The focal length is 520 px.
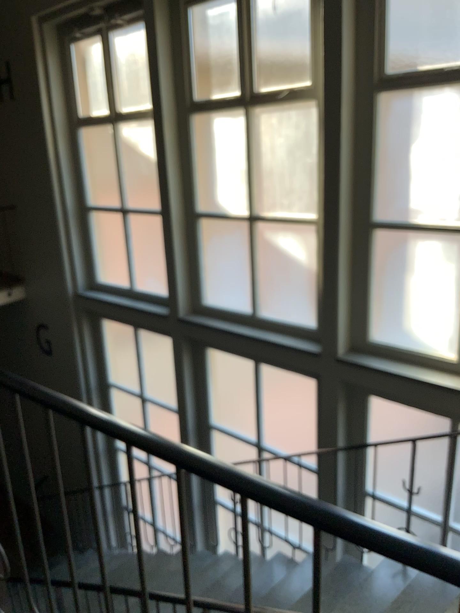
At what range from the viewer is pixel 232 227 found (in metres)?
4.52

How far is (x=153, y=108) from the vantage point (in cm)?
434

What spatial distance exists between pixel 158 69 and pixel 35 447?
369 centimetres

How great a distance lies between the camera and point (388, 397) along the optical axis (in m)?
3.48

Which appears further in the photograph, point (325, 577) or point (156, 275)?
point (156, 275)

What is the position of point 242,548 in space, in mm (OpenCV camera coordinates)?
(20, 433, 925)

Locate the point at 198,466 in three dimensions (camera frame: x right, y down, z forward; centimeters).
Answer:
(-6, 28, 90)

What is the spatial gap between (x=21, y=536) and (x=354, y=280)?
8.78 ft

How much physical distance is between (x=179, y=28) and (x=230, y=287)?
2.14 m

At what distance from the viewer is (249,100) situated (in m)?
3.82

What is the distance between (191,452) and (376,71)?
296cm

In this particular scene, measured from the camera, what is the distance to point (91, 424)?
1111 mm

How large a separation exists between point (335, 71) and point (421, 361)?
1925mm

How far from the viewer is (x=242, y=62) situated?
12.6ft

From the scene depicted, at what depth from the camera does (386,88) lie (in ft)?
10.3

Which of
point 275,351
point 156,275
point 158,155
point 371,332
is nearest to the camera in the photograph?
point 371,332

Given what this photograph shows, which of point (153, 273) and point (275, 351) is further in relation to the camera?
point (153, 273)

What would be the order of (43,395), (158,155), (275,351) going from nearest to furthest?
(43,395), (275,351), (158,155)

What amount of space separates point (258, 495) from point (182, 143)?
3.97 m

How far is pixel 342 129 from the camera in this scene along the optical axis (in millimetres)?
3312

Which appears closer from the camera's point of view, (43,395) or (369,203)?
(43,395)

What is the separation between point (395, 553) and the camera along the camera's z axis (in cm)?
69

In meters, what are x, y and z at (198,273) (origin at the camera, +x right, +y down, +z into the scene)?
(-0.29, -0.29, 4.73)
